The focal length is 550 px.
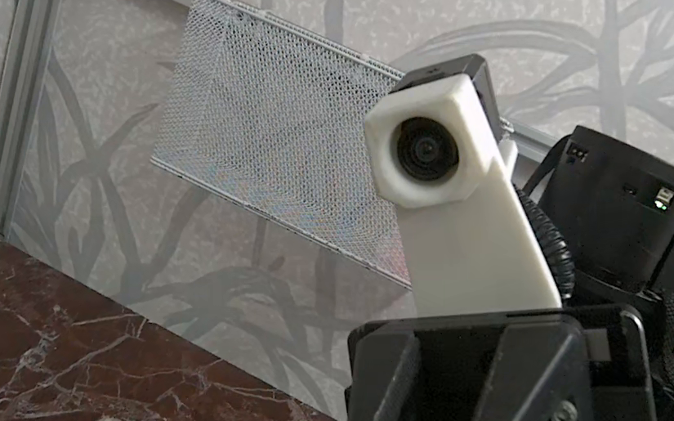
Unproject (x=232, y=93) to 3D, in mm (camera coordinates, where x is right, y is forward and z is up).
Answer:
(-123, 673, 131)

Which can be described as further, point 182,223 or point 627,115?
point 182,223

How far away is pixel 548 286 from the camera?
6.90 inches

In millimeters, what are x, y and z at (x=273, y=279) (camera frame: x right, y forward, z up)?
(-80, 720, -85)

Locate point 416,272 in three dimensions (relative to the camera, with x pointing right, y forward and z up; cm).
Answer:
(2.8, 19.2, -2.1)

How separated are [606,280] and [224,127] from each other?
1.749 feet

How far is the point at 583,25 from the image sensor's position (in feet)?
1.909

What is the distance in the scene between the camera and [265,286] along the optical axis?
0.724m

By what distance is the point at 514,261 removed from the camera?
0.176m

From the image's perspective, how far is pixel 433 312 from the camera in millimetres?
193

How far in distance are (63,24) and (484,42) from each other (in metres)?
0.534

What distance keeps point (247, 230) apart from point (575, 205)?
0.534m

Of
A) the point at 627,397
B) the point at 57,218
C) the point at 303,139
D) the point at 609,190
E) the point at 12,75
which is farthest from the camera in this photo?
the point at 57,218

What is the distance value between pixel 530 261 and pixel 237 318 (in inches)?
24.05

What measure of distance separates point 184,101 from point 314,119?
150 millimetres

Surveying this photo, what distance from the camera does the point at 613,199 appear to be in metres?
0.222

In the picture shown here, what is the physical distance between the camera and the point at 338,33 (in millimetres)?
651

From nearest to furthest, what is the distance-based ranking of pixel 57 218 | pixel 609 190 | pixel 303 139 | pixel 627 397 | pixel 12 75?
1. pixel 627 397
2. pixel 609 190
3. pixel 303 139
4. pixel 12 75
5. pixel 57 218

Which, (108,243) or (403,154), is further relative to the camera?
(108,243)

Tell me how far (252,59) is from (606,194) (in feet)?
1.672

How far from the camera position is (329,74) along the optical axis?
633 millimetres

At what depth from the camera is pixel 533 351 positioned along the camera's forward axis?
14.9 cm

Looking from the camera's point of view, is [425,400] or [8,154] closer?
[425,400]
